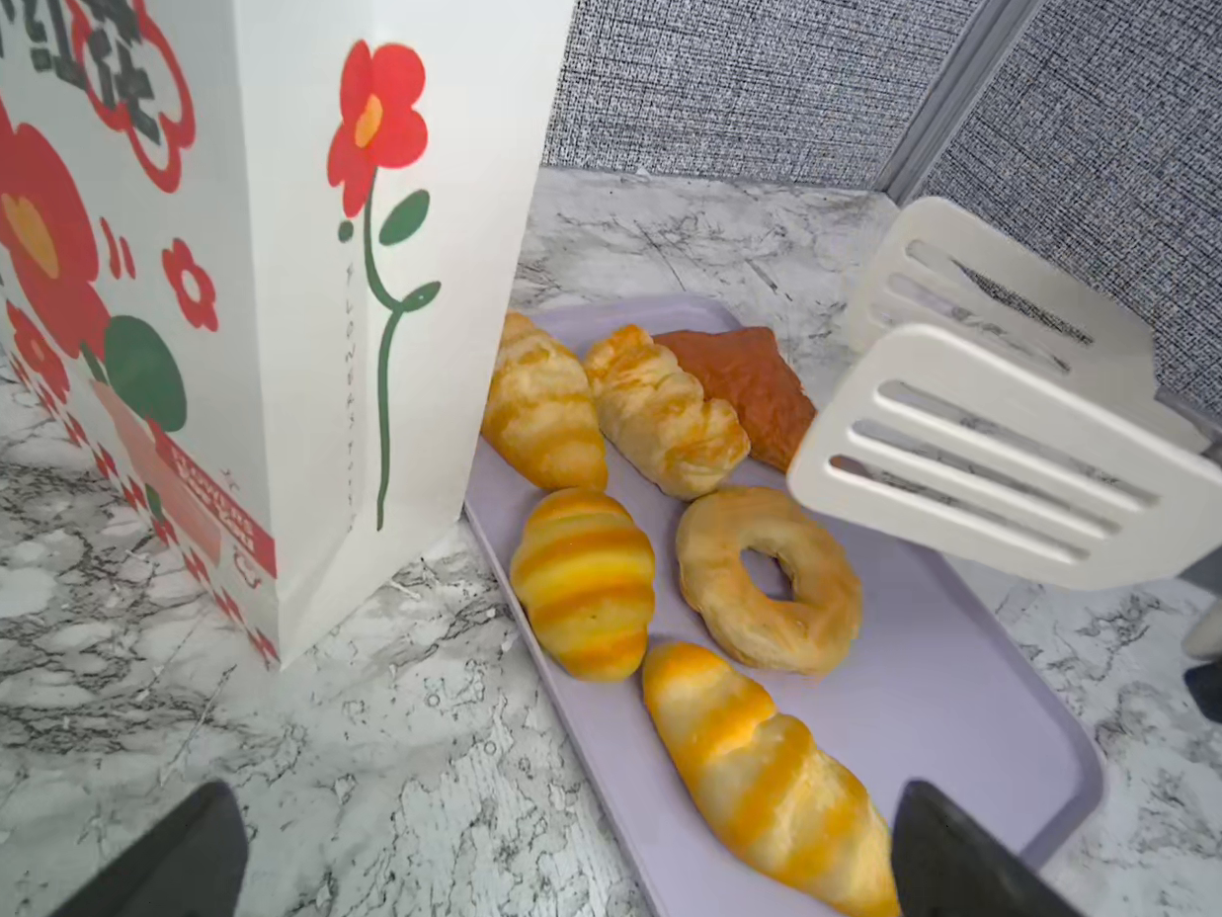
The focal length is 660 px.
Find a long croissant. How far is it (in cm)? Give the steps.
Position in the image: (785, 806)
Edge pixels: (718, 836), (814, 742)
Apparent span = sqrt((814 - 718)^2 + (836 - 742)^2) = 134 px
Real span ≈ 5.4 cm
Distance from the camera = focal length * real span / apparent span = 660 * 5.4 / 134 = 26.6 cm
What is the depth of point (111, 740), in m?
0.24
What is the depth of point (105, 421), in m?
0.27
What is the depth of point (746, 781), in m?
0.27
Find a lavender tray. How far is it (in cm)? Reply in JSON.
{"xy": [937, 708], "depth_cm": 35.3}
